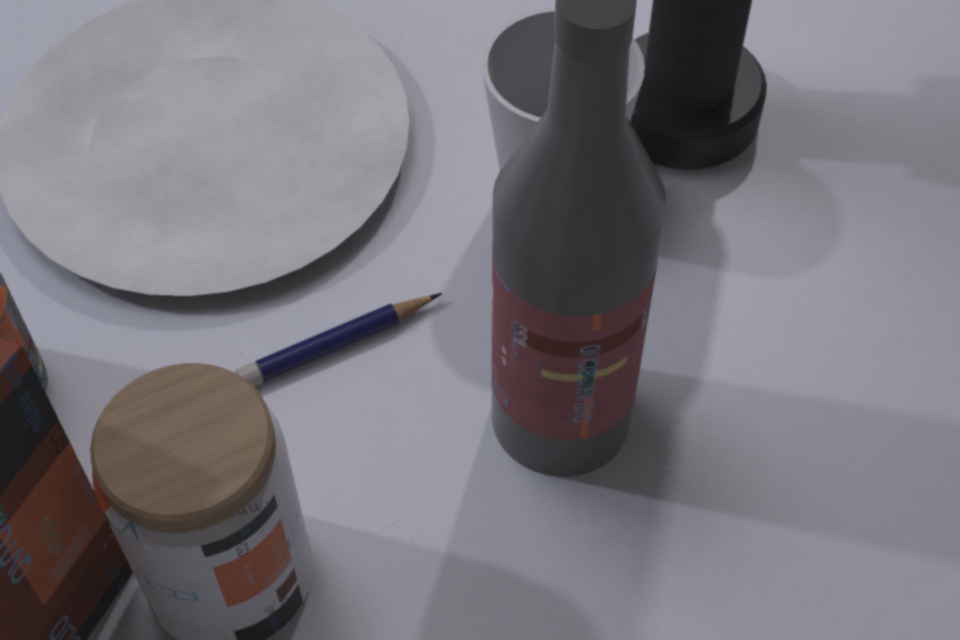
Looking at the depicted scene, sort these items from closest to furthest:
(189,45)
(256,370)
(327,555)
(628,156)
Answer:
(628,156), (327,555), (256,370), (189,45)

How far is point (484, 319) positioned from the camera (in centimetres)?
80.8

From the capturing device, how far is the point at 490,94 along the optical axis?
2.496 feet

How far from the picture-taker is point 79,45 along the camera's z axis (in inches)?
35.91

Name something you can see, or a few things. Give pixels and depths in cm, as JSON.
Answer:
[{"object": "plate", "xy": [202, 143], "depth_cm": 87.8}, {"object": "marker", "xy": [330, 340], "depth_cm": 78.5}]

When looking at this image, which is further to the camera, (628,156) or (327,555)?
(327,555)

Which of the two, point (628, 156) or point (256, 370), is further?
point (256, 370)

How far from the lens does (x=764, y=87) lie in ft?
2.83

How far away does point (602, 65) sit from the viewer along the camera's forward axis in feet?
1.74

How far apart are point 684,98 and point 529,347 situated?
0.25 meters

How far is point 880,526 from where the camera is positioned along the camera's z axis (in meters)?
0.73

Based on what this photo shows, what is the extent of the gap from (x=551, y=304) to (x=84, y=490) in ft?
0.74

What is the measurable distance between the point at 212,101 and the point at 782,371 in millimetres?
392

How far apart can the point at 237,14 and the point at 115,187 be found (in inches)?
6.03

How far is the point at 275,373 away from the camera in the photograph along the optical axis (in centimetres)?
77.8

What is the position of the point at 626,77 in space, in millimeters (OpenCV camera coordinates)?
(57, -94, 548)

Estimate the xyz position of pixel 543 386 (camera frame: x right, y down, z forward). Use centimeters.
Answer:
(3.0, 3.2, 67.9)

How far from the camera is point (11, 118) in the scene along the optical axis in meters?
0.88
